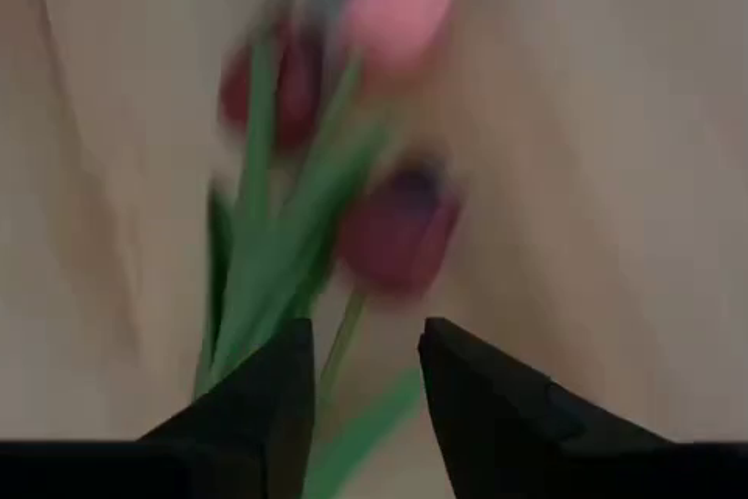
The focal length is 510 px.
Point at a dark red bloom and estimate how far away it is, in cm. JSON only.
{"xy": [397, 233], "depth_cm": 14.7}
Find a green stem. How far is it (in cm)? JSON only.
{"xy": [347, 331], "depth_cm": 17.3}
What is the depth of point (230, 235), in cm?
17.8
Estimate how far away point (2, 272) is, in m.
0.19
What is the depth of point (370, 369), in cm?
17.1
